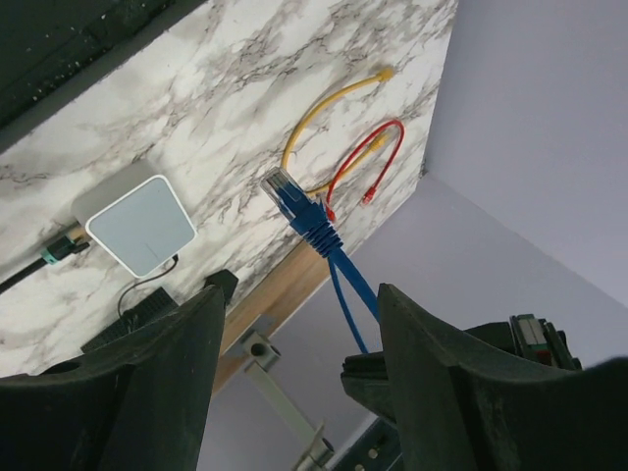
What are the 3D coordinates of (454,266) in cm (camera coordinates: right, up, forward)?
(31.5, -6.6, 87.8)

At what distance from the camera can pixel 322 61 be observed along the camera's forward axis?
38.0 cm

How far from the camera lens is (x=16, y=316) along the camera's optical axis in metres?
0.308

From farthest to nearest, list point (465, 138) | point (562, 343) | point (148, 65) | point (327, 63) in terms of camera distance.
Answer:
1. point (465, 138)
2. point (327, 63)
3. point (148, 65)
4. point (562, 343)

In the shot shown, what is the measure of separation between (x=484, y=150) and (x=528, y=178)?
9.7 centimetres

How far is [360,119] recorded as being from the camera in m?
0.514

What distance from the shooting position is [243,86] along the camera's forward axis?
0.327 meters

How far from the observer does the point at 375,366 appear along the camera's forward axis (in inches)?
7.06

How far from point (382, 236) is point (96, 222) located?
0.731 m

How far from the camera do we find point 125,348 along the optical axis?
0.083 metres

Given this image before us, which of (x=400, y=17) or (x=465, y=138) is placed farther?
(x=465, y=138)

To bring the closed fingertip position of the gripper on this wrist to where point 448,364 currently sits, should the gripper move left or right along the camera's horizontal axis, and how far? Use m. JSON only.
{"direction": "right", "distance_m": 0.030}

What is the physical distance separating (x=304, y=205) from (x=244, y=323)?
20.64 inches

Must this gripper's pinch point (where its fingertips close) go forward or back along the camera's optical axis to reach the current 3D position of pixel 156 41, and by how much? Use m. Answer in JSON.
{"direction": "forward", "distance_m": 0.098}

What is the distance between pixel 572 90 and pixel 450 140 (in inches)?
11.44

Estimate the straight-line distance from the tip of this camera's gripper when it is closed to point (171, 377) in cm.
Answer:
6.9

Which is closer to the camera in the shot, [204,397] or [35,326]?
[204,397]

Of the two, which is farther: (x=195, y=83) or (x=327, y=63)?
(x=327, y=63)

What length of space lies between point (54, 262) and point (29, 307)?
0.065 metres

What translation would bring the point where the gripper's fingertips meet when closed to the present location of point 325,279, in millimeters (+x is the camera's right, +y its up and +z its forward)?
(25, -71, 699)

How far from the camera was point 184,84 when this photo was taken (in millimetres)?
283

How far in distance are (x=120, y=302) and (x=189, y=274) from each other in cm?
8.5

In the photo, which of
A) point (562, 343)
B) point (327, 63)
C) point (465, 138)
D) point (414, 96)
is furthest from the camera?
point (465, 138)

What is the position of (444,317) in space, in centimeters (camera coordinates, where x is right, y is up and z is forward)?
(28.0, -17.4, 83.9)

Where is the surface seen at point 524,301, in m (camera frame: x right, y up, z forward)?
(0.447, -0.138, 0.823)

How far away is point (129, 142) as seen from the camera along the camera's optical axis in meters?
0.280

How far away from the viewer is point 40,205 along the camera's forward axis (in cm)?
26.2
